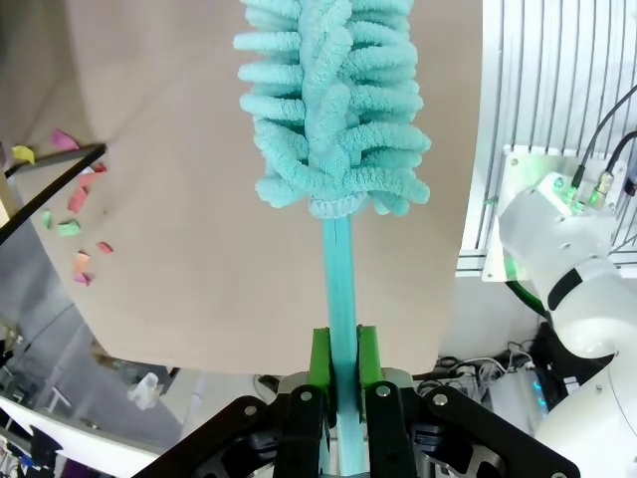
(1) Which is the closer of the two, the surface at column 396, row 344 or the surface at column 267, row 83?
Solution: The surface at column 267, row 83
(2) how far is it the surface at column 423, row 336 to the surface at column 291, row 86
Solution: 46.0 cm
(3) does the surface at column 324, row 366 sit further than 18 cm away from the lens
Answer yes or no.
Solution: No
(4) Pick the farther one: the surface at column 291, row 86 or the surface at column 537, row 203.
Solution: The surface at column 537, row 203
(5) Calculate the distance from the surface at column 267, row 83 to the surface at column 73, row 376.
Solution: 317.0 cm
(6) Give the depth of the surface at column 423, row 336 relative to the camera.
Solution: 49.3 cm
